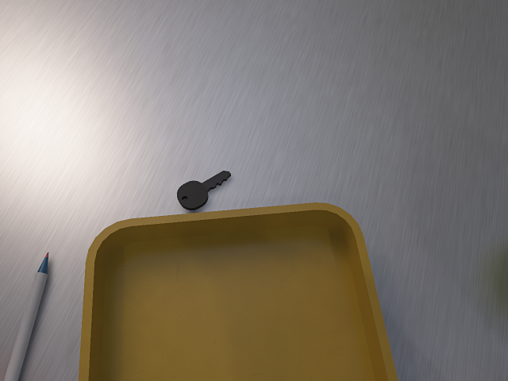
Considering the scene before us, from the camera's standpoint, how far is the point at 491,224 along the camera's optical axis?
0.322 metres

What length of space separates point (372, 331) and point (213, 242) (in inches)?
4.38

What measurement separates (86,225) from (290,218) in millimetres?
135

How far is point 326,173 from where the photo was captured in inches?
13.27

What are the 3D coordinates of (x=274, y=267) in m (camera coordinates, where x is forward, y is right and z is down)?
(0.299, 0.013, 0.049)

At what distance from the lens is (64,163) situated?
1.099 ft

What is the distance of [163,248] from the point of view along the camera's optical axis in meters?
0.304

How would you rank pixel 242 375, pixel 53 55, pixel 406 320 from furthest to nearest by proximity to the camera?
pixel 53 55 → pixel 406 320 → pixel 242 375

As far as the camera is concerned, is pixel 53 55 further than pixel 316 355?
Yes

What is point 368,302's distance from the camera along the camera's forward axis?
26.9cm

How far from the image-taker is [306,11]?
416 millimetres

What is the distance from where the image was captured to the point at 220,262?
11.81 inches

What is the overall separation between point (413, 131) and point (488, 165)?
0.191 ft

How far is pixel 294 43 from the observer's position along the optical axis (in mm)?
397

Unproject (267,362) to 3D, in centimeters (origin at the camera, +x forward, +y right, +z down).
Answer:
(27.2, 0.8, 9.9)

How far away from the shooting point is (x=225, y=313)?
285mm

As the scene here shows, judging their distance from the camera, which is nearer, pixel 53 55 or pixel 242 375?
pixel 242 375

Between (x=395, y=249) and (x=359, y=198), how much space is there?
43mm

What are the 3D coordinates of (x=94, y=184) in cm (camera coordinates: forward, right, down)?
(32.8, -11.1, -0.4)

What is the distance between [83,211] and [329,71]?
0.218 m

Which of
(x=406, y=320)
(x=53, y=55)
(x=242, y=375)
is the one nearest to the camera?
(x=242, y=375)

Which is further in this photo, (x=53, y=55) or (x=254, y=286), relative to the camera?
(x=53, y=55)

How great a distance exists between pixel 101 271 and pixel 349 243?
15.4 cm
